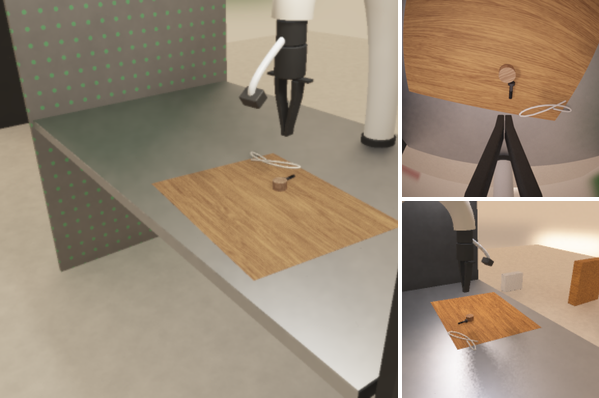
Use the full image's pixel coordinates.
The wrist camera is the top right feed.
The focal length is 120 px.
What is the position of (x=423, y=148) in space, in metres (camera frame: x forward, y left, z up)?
(0.466, 0.397, -0.254)

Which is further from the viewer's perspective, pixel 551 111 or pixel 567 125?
pixel 567 125

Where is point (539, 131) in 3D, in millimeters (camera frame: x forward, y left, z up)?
(350, -124, -108)

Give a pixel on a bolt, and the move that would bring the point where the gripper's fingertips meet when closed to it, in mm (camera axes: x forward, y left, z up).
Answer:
(510, 89), offset (109, -17, 46)

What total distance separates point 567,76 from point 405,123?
56.1 centimetres

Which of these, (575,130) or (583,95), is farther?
(575,130)

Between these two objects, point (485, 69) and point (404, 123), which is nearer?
point (485, 69)

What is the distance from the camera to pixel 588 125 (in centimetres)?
34.2

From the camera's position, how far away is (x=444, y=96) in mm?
273

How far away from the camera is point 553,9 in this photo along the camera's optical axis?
0.153 meters

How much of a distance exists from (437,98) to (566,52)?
0.328 meters

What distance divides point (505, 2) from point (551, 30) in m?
0.099

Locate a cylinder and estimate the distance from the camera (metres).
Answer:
[507, 73], 0.214 metres

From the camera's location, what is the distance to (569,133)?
0.362m

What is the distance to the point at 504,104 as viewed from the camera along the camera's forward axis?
0.284 m

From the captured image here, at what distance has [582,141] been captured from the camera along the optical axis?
407mm

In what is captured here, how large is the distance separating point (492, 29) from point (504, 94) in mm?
142

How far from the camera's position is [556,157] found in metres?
0.482

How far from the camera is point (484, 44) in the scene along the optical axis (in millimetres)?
200
